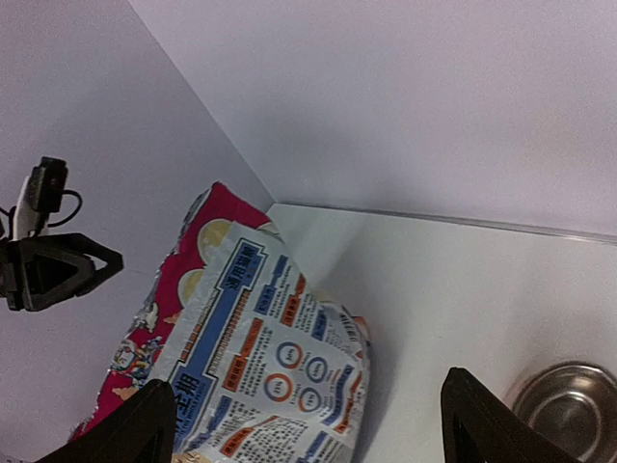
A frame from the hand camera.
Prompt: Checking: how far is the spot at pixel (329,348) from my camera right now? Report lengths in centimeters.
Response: Roughly 30.7 cm.

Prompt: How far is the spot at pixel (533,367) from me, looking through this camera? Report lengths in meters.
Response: Roughly 0.300 m.

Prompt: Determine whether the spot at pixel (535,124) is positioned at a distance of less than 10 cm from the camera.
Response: No.

